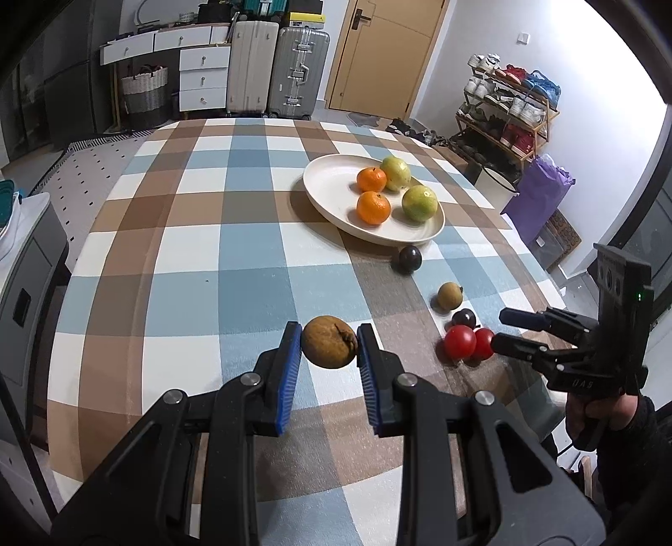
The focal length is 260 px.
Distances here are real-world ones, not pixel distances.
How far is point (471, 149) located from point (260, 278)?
1804mm

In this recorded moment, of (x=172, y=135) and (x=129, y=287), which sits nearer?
(x=129, y=287)

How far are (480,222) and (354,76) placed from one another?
7.290 ft

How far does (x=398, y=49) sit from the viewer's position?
5.671ft

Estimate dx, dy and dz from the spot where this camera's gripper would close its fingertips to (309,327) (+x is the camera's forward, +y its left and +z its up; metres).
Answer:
(-0.014, 0.009, 0.006)

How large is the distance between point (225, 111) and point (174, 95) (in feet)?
1.412

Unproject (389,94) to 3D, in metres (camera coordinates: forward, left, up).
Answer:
(2.121, -0.594, 1.677)

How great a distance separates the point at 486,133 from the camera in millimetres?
1316

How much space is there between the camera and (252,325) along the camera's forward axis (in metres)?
0.196

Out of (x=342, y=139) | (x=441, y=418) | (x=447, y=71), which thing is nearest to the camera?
(x=441, y=418)

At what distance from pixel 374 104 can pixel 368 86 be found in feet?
0.684

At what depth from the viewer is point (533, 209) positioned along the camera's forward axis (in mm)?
1103

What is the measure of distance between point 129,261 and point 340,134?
47.6 cm

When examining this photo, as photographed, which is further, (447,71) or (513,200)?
(447,71)

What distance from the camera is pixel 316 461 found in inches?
5.39

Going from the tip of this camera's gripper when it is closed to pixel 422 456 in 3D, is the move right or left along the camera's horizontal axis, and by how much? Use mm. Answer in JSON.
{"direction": "right", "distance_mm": 22}

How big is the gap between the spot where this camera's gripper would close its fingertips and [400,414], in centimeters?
6.8

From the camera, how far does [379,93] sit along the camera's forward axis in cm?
209.2

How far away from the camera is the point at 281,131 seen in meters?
0.464

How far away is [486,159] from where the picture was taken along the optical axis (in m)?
1.389

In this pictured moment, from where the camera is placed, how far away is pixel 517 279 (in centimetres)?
32.4

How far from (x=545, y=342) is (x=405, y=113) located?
272.5 cm

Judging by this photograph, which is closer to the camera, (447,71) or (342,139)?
(342,139)

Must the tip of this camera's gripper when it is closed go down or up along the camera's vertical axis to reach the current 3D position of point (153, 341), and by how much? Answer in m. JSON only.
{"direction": "down", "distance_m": 0.026}

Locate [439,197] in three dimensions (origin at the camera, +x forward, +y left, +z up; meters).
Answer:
(0.422, -0.197, 0.118)

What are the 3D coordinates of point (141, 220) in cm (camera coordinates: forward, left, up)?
(23.7, 21.7, 5.0)

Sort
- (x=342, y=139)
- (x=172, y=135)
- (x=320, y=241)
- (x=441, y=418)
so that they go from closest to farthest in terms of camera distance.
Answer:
1. (x=441, y=418)
2. (x=320, y=241)
3. (x=172, y=135)
4. (x=342, y=139)
